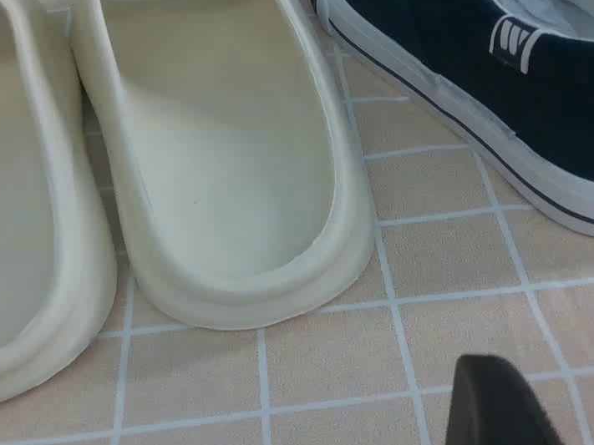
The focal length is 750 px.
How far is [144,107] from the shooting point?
12.95 inches

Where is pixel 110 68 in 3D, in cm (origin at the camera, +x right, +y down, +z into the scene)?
(-7.5, -6.2, 30.3)

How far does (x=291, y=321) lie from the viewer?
27.5 cm

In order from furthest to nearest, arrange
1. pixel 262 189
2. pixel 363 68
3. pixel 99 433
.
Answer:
pixel 363 68, pixel 262 189, pixel 99 433

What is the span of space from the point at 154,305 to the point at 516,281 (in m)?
0.135

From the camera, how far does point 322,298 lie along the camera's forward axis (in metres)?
0.272

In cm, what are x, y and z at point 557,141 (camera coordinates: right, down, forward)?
(9.5, -3.0, 28.0)

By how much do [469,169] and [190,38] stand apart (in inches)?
5.81

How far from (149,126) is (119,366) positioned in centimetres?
10.7

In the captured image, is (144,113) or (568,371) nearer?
(568,371)

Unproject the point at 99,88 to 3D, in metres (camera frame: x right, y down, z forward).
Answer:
(-0.082, -0.056, 0.313)

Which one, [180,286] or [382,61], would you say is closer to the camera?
[180,286]

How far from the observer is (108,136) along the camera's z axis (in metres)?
0.307

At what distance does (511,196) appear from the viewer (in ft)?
1.017

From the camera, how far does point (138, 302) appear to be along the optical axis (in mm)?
286

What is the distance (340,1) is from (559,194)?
15.4 centimetres

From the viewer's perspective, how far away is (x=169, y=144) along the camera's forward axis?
315 millimetres

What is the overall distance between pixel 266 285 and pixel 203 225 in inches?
1.86

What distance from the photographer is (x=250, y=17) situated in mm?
350

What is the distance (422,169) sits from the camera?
1.068 ft

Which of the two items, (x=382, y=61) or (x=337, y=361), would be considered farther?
(x=382, y=61)

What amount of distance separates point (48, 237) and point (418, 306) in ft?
0.469

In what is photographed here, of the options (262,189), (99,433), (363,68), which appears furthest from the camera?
(363,68)
